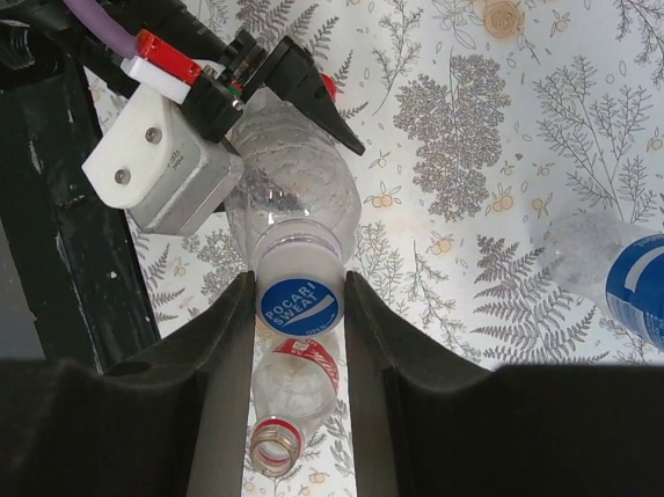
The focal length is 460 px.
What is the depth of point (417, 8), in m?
0.355
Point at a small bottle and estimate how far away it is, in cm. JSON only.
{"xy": [619, 264], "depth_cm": 26.3}
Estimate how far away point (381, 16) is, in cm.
36.0
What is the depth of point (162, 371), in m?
0.071
